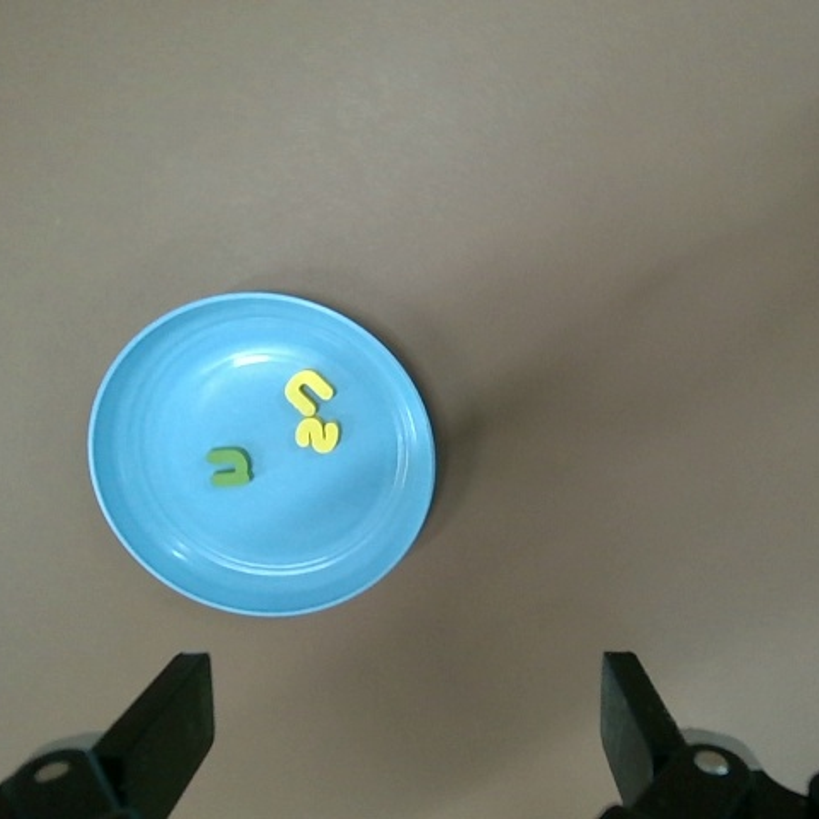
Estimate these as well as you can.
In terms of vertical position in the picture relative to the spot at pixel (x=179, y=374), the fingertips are further down.
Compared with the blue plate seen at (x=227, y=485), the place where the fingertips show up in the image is lower.
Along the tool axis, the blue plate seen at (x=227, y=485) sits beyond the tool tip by 23cm.
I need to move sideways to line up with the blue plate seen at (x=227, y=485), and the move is 12cm to the left.
